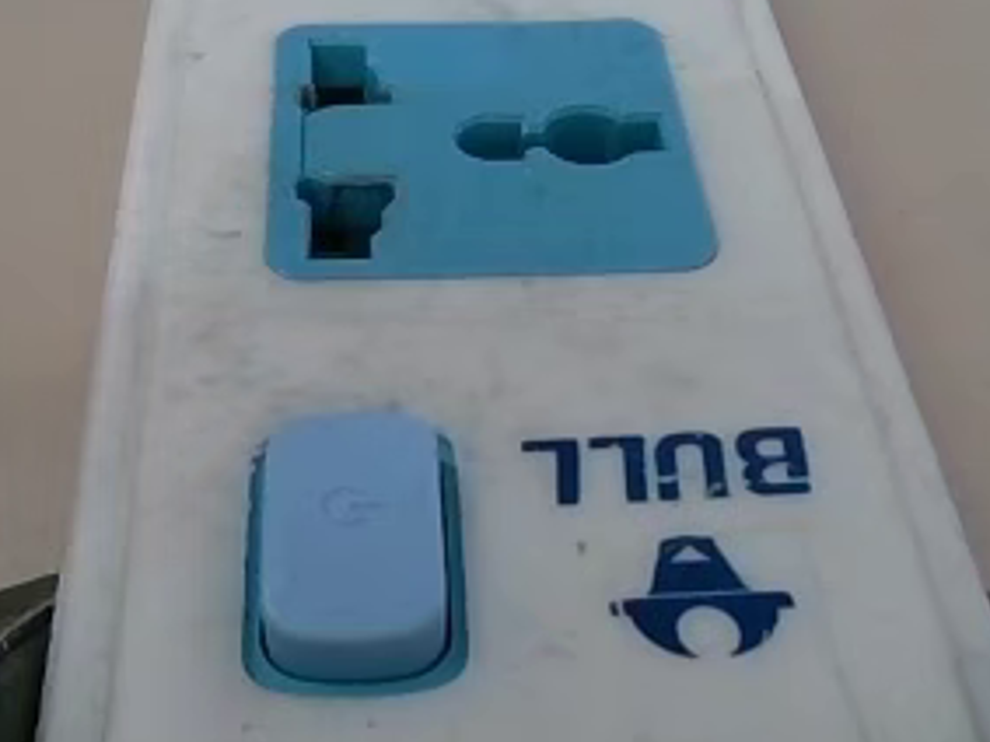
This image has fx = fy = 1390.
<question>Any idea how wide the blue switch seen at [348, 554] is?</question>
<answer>Around 1.1 cm, I'd say.</answer>
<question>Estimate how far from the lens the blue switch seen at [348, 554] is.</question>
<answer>7.6 cm, roughly.</answer>
